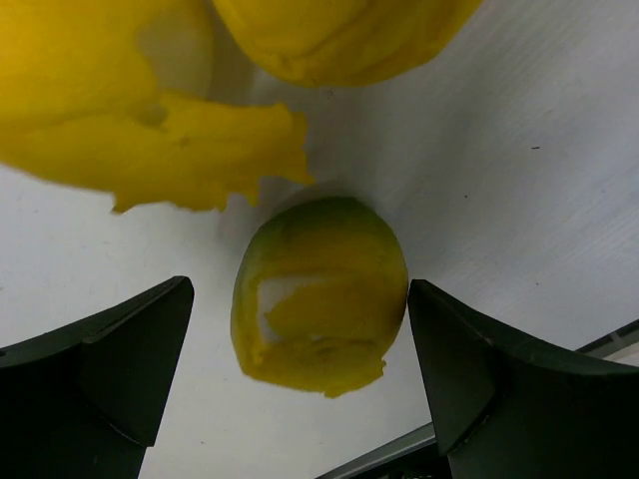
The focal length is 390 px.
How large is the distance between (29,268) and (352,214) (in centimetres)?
15.6

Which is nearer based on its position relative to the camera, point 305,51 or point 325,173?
point 305,51

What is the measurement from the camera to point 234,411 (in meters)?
0.290

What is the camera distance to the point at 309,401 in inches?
10.85

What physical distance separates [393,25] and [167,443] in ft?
1.230

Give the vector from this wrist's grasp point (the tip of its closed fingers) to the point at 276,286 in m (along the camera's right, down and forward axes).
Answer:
(-0.006, -0.003, -0.027)

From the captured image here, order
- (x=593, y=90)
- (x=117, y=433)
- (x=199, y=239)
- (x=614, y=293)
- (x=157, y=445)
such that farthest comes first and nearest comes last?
(x=157, y=445), (x=614, y=293), (x=199, y=239), (x=593, y=90), (x=117, y=433)

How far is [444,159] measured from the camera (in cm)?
13.8

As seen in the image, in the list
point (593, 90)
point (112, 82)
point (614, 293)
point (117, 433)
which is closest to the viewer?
point (112, 82)

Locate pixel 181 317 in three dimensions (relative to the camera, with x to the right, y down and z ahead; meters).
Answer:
(-0.047, 0.027, 0.141)

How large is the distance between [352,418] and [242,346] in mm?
195

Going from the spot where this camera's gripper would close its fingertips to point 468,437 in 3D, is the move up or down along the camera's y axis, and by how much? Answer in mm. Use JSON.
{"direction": "down", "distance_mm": 29}

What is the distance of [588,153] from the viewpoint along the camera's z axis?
13.5cm

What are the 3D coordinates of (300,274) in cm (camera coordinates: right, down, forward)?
(-0.4, 1.0, 12.0)

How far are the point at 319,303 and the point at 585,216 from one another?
0.379 feet

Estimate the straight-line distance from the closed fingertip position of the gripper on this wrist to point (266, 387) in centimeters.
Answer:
14.0

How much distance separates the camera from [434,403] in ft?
0.388

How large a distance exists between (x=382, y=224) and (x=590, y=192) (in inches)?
3.18

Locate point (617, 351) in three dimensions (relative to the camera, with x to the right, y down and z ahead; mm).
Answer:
(174, 62, 220)

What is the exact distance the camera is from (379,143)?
0.134m

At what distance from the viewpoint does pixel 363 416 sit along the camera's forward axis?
292 millimetres

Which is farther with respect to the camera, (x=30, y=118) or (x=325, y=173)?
(x=325, y=173)

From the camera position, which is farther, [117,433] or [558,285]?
[558,285]

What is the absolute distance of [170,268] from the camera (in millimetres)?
181

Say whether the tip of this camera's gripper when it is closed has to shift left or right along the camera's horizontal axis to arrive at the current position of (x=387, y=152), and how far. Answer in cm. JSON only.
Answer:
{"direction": "right", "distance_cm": 3.2}

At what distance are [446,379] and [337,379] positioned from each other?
0.160 feet

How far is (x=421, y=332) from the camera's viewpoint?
0.432 ft
